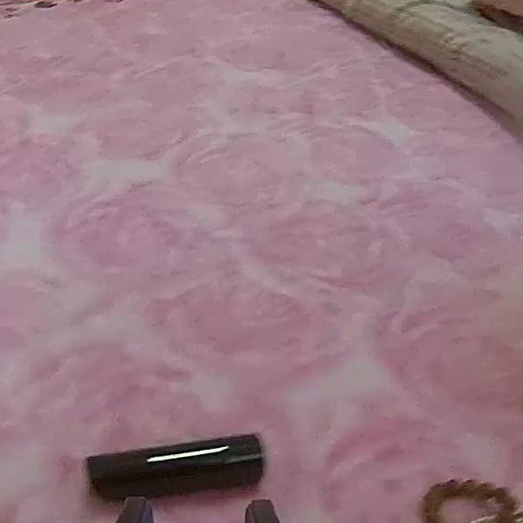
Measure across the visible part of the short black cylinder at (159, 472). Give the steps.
Physical size ≈ 7.4 cm
Edge pixels: (87, 483), (264, 458)
Size in pixels = √((264 − 87)² + (483 − 458)²) = 179 px
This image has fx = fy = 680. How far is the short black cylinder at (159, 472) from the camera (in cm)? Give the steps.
Depth = focal length × physical size ÷ size in pixels = 680 × 7.4 ÷ 179 = 28.1 cm
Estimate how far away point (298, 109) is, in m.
0.66
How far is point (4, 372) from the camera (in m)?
0.34
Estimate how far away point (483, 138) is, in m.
0.64
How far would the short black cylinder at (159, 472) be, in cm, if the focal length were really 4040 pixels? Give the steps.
Depth = focal length × physical size ÷ size in pixels = 4040 × 7.4 ÷ 179 = 167.0 cm
